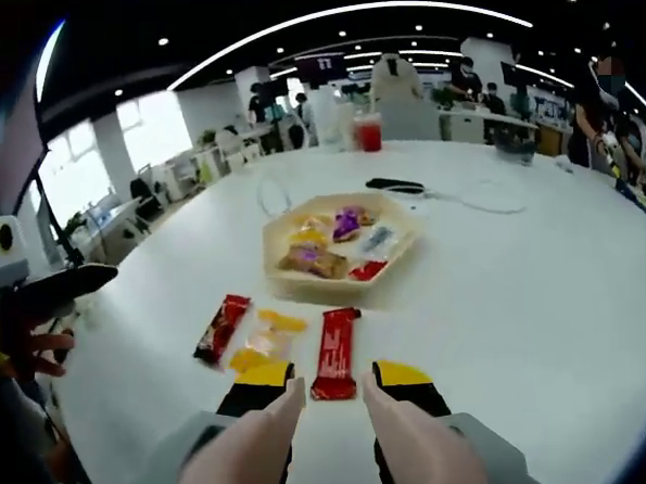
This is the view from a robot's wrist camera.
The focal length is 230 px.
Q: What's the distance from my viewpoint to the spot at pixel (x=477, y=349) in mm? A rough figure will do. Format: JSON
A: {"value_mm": 149}
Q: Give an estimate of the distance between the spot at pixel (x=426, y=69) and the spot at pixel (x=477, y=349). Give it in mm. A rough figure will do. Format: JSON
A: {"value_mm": 6728}
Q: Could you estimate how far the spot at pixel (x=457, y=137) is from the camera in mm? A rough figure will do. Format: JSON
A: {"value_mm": 2057}
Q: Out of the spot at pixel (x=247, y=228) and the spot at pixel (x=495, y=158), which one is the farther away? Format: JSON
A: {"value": "spot at pixel (x=495, y=158)"}
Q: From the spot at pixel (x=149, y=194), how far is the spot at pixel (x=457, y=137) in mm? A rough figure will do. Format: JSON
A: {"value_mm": 3273}
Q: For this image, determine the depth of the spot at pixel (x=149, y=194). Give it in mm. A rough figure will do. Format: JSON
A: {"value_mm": 1755}
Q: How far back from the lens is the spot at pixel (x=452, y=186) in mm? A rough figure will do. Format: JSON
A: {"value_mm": 409}
